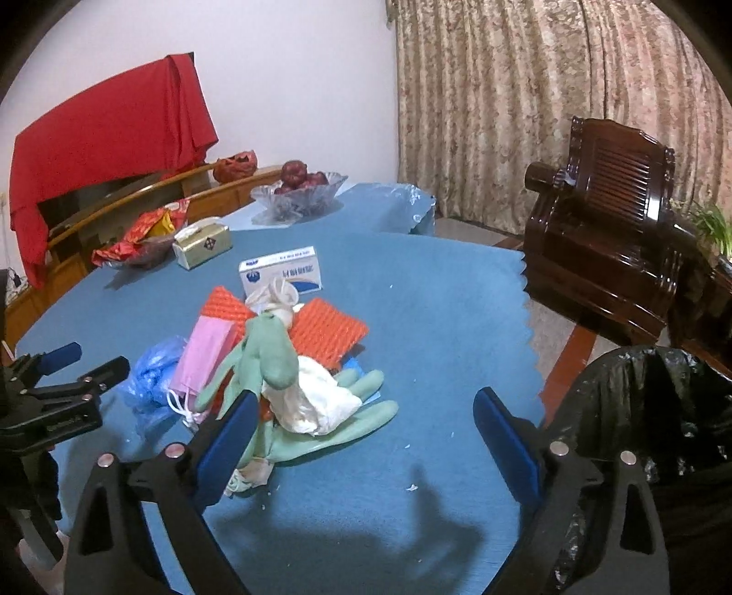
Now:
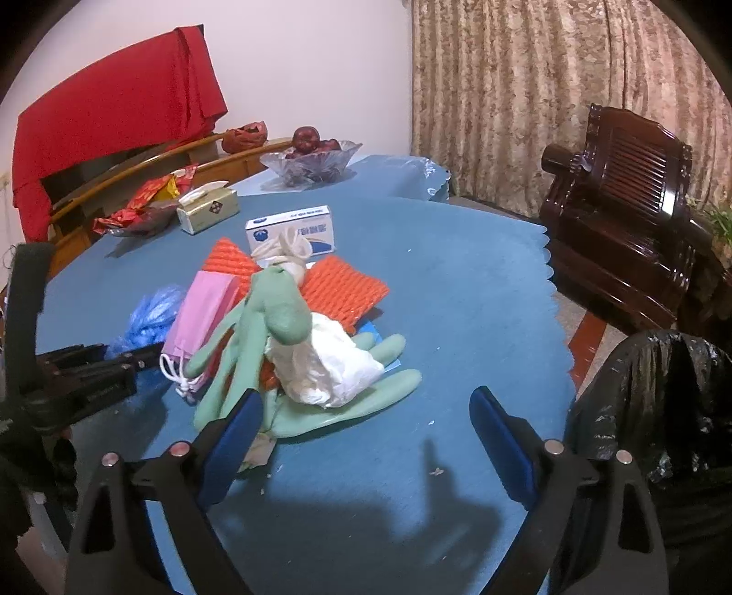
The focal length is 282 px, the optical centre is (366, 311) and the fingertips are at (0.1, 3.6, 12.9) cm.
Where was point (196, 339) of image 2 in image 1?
[202, 377]
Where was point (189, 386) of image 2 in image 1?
[193, 418]
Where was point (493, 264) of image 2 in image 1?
[471, 295]
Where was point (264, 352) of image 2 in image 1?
[261, 391]
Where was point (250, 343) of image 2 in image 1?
[248, 384]
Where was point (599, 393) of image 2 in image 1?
[564, 414]
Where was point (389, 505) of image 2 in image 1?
[375, 518]
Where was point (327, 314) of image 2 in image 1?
[313, 355]
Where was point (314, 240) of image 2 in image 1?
[303, 280]
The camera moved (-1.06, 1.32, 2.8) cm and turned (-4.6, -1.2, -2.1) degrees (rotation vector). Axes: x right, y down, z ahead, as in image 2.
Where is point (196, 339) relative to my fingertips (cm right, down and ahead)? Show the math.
Match in image 1: (202, 377)
Lens distortion: too large to triangulate
Depth by eye ≈ 17.0 cm
Right of the camera ≈ -11.8 cm
Down from the camera ≈ 1.9 cm
From the fingertips = (right, down, depth) - fingertips = (-11.8, 1.9, 17.0) - (0.1, 3.6, 12.9) = (-11.9, -1.7, 4.1) cm
Would closing now pinch that exact spot? no
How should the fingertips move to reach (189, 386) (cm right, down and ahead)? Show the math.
Match in image 1: (193, 418)
Lens distortion: too large to triangulate
Depth by eye ≈ 16.5 cm
Right of the camera ≈ -12.5 cm
Down from the camera ≈ 5.2 cm
From the fingertips = (right, down, depth) - fingertips = (-12.5, 5.2, 16.5) - (0.1, 3.6, 12.9) = (-12.6, 1.6, 3.6) cm
Would closing now pinch that exact spot? no
